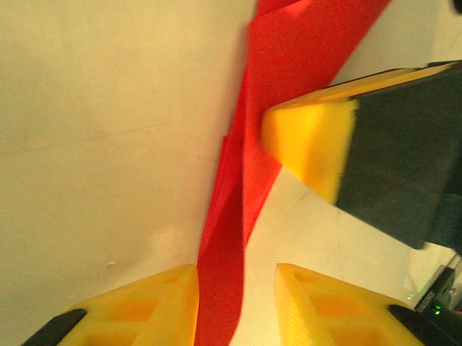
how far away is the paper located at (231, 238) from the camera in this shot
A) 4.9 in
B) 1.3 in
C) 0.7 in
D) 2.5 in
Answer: A
